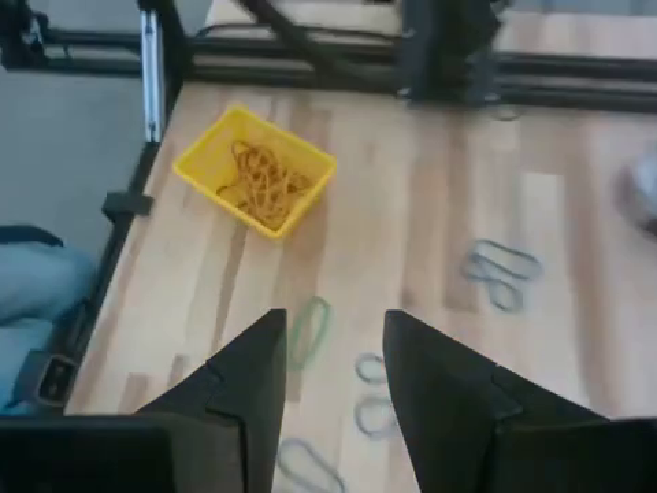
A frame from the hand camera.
Prompt: is point (145, 100) closer than 33 cm to the camera
Response: no

Prompt: Camera distance of point (320, 274)?
Response: 49.0 cm

Prompt: From point (320, 274), how far is point (145, 100)?
Response: 32.5 cm

Prompt: How far away from the viewer does point (504, 197) sit?
Response: 53.1 cm

Prompt: Distance of point (489, 307) from camera < 100 cm?
Response: yes

Prompt: Give me the range from the camera to point (201, 341).
Response: 45.6 cm

Prompt: Roughly how far is point (357, 410) from point (504, 197) in the actual scene?
Response: 29.4 cm

Prompt: depth from camera for point (178, 293)
Response: 48.0 cm

